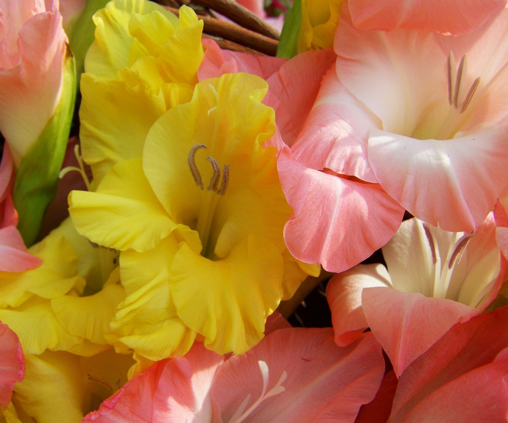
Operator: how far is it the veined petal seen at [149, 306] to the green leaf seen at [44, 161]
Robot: 77 millimetres
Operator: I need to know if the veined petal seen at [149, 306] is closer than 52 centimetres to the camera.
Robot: Yes
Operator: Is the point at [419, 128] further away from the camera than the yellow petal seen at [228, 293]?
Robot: Yes
